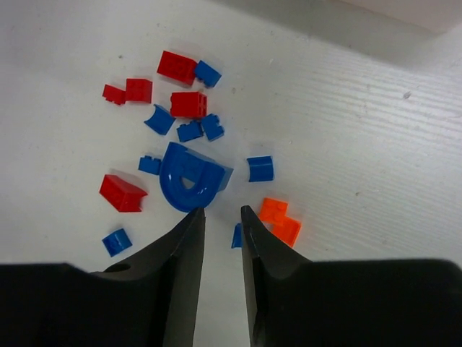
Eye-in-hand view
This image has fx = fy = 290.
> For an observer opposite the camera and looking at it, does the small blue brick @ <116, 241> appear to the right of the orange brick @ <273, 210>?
yes
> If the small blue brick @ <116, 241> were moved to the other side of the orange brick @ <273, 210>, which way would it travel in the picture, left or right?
right
